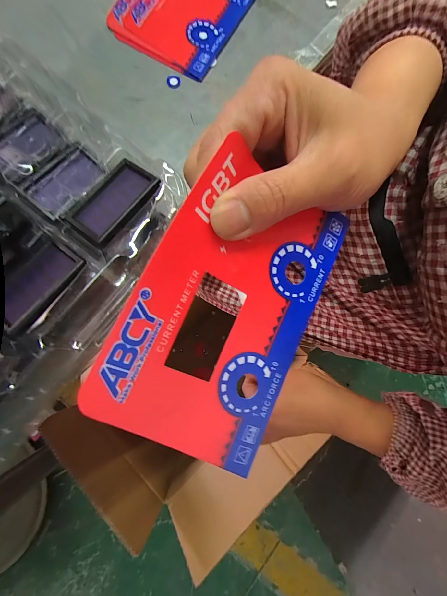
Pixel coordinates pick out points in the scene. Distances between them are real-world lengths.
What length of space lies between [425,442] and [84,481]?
0.469 metres

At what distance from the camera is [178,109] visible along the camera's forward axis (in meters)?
0.224

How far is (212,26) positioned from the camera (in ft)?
0.766

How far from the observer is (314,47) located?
240 mm

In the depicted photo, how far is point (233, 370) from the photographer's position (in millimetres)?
121

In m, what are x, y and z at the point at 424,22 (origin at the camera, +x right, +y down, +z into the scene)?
(0.117, -0.161, 0.152)

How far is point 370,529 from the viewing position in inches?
18.56

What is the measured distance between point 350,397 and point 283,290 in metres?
0.206

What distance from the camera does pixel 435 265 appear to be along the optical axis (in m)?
0.167

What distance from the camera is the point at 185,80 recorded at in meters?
0.227

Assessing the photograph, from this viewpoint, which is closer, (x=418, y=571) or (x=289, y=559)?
(x=418, y=571)

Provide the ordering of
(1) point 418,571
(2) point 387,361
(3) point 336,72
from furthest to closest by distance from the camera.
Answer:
(1) point 418,571, (2) point 387,361, (3) point 336,72

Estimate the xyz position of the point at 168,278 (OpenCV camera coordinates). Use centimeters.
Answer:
(-2.2, -0.8, 10.4)

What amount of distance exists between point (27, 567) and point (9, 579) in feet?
0.179

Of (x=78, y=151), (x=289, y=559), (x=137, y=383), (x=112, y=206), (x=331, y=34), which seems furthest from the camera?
(x=289, y=559)

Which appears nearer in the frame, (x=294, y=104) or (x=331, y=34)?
(x=294, y=104)

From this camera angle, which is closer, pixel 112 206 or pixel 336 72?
pixel 112 206

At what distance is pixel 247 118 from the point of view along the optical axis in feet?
0.352

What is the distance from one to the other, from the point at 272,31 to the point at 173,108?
12.3cm

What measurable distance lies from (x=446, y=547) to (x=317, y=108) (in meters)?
0.562

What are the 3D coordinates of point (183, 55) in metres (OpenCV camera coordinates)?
(-0.035, -0.213, 0.229)

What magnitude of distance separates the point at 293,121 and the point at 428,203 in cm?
11.9

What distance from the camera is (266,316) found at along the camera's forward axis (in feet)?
0.421
